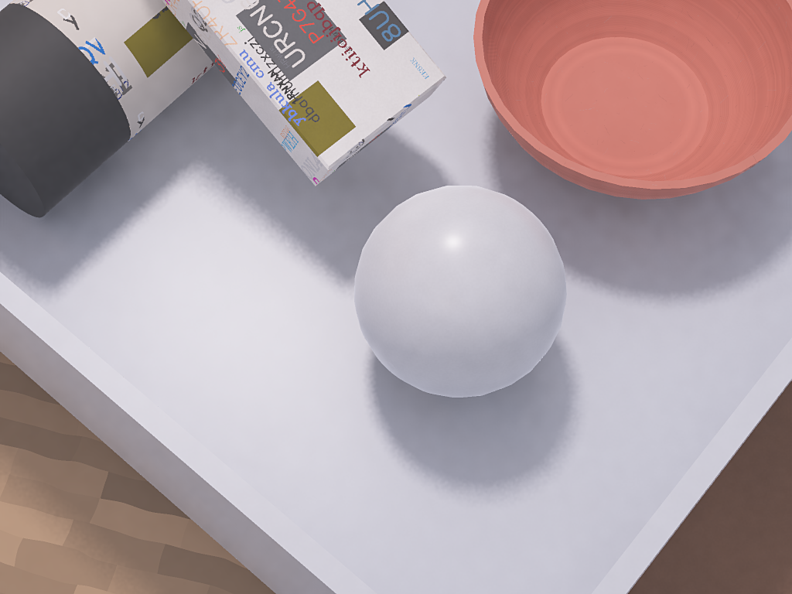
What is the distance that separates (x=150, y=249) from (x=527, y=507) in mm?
157

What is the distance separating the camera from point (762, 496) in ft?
1.367

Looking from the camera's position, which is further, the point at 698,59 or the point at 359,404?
the point at 698,59

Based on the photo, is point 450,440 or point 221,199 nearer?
point 450,440

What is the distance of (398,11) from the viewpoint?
497 millimetres

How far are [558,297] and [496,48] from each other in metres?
0.113

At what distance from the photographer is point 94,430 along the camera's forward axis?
1.363 feet

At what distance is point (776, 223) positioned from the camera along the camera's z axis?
0.458 metres

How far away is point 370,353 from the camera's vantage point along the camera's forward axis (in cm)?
43.3

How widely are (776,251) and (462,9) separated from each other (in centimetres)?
15.1

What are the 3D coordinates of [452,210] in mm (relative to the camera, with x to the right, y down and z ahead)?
(17, -26, 385)

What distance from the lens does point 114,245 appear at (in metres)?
0.450

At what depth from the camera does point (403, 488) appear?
0.413 meters

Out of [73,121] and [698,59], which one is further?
[698,59]

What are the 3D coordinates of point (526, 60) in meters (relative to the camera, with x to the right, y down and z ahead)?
(0.048, -0.087, 0.474)

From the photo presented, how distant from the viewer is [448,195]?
39.1 cm

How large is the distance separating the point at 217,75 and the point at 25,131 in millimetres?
94
